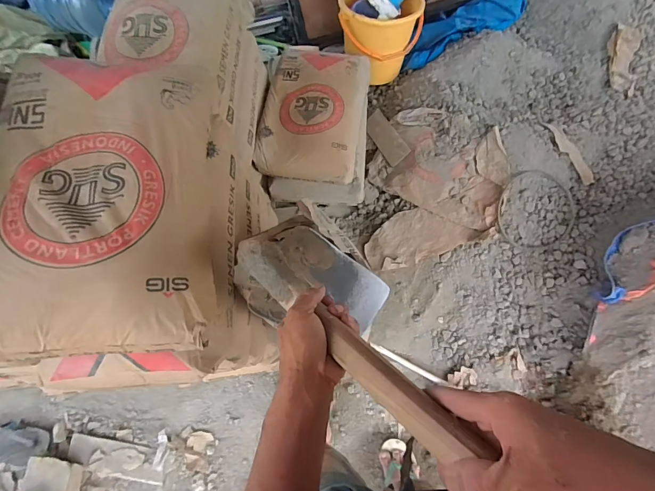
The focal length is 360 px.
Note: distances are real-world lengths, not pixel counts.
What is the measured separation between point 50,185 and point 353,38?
140.4 cm

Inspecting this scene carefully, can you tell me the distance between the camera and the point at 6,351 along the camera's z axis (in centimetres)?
52.6

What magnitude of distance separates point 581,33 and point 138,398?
99.57 inches

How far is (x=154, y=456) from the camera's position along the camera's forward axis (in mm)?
1194

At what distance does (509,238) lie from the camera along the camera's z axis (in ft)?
4.545

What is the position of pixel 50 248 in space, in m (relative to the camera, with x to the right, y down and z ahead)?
(-0.411, 0.005, 0.540)

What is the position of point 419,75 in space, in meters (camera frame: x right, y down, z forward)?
(0.454, -0.835, 1.790)

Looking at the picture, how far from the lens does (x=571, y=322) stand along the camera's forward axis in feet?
4.319

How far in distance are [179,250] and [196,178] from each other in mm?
144

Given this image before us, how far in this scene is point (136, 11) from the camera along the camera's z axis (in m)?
1.067

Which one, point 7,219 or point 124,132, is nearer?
point 7,219

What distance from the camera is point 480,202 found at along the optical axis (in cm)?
139.8

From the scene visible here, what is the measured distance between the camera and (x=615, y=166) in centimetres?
149.7

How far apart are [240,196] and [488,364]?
1028mm

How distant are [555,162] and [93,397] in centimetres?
196.4

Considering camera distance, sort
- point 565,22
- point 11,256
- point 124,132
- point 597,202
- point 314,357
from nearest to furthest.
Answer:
point 314,357, point 11,256, point 124,132, point 597,202, point 565,22

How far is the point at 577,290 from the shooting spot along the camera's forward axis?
1.316 m

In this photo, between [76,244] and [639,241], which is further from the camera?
[639,241]

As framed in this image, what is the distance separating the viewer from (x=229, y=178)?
0.843m

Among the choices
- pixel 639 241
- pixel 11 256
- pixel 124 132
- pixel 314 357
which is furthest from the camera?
pixel 639 241

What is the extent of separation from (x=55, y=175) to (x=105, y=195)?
9.9 centimetres

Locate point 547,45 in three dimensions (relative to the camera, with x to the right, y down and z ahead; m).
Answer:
(1.109, -1.007, 1.836)
